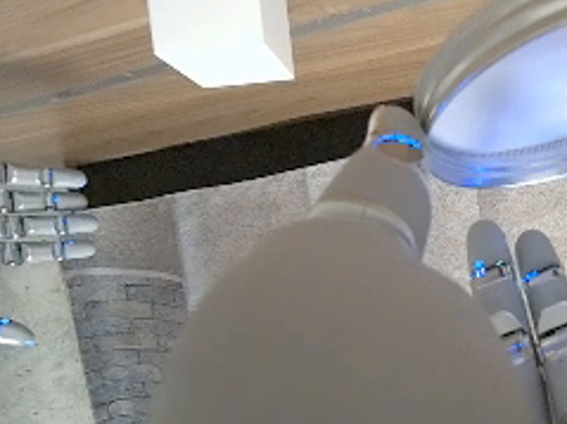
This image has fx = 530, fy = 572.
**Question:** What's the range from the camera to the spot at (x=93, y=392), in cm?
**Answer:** 94.9 cm

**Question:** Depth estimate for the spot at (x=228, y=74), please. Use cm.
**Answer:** 39.5 cm

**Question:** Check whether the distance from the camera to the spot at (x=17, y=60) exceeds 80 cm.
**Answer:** no

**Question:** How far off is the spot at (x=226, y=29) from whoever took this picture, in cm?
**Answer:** 35.2 cm

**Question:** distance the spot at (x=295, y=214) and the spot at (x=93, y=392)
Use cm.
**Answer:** 45.0 cm

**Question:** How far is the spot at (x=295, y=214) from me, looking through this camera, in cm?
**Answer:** 74.9 cm

